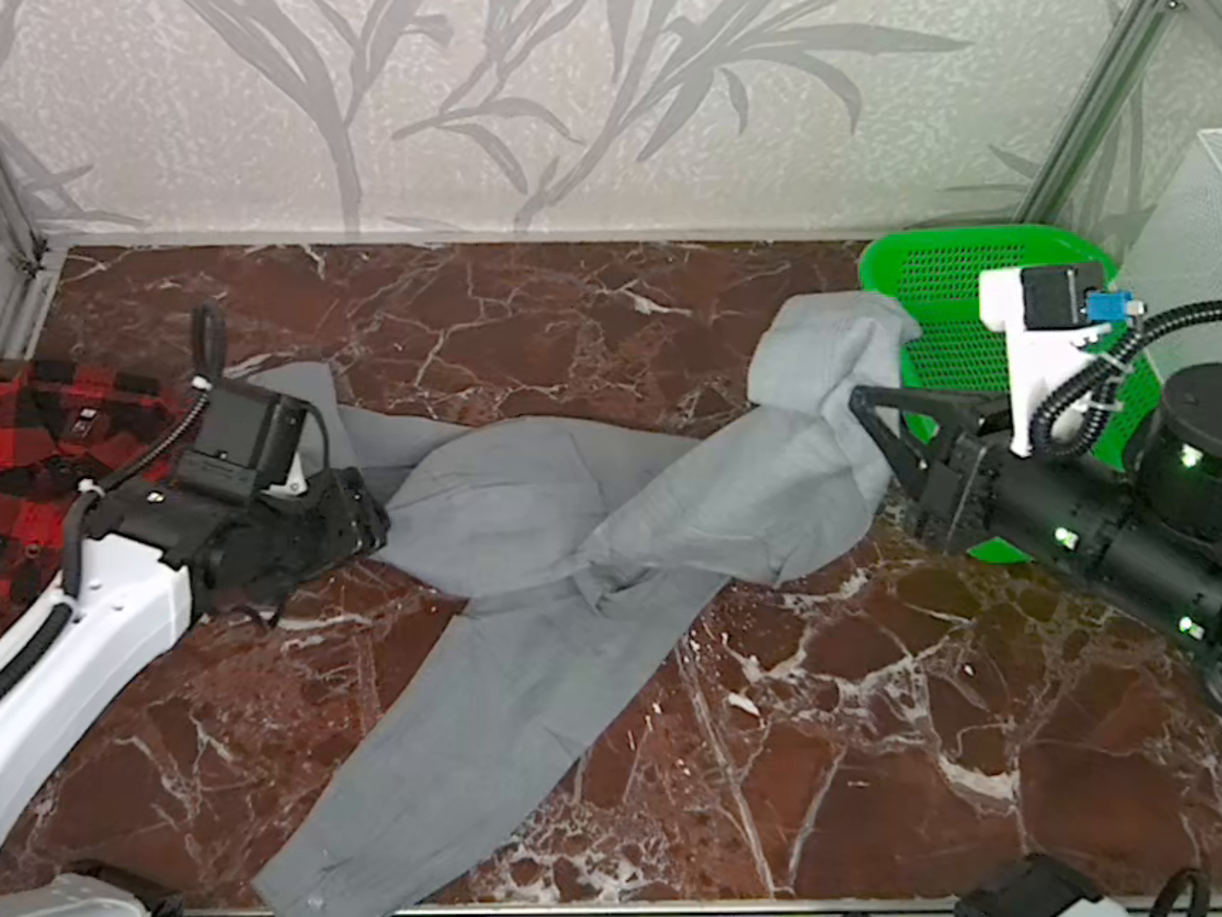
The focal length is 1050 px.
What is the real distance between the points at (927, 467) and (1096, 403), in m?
0.091
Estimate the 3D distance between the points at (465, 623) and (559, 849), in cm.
20.0
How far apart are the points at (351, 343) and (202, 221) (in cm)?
27.5
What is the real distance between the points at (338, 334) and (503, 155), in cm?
28.0
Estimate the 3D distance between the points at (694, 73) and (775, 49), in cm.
8.6
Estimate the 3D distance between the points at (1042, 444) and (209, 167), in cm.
95.9
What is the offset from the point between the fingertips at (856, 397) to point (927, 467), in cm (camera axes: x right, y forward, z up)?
2.2, -4.4, -3.4
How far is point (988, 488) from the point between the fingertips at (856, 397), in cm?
10.2
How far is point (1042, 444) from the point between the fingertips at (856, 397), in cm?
12.0
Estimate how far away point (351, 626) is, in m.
0.941
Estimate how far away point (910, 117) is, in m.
1.174
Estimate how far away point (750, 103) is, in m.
1.153
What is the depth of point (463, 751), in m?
0.871
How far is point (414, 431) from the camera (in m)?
1.034
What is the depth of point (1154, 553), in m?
0.460
